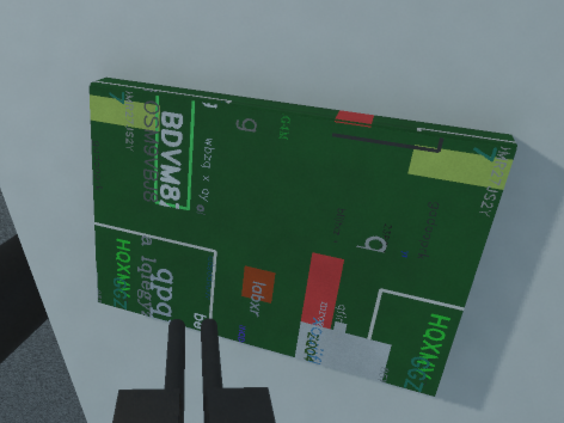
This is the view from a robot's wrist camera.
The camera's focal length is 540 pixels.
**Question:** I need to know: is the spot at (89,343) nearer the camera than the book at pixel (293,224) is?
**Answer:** no

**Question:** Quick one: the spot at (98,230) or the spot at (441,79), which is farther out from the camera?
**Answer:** the spot at (98,230)

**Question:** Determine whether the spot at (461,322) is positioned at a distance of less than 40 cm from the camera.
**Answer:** yes

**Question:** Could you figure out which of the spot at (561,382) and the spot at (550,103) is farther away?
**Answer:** the spot at (561,382)

